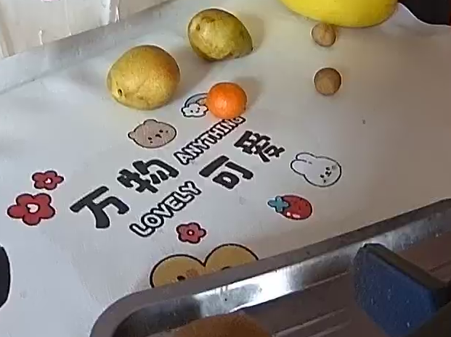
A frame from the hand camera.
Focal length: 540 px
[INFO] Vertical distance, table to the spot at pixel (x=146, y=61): 4.6 centimetres
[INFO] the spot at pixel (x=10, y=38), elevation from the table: 5.9 centimetres
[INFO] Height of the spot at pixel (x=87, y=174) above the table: 0.0 centimetres
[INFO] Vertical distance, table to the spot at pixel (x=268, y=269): 1.9 centimetres
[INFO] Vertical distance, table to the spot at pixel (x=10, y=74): 1.5 centimetres
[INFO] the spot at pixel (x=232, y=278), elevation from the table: 1.8 centimetres
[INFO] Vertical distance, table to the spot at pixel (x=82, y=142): 0.0 centimetres
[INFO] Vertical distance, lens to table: 25.3 centimetres
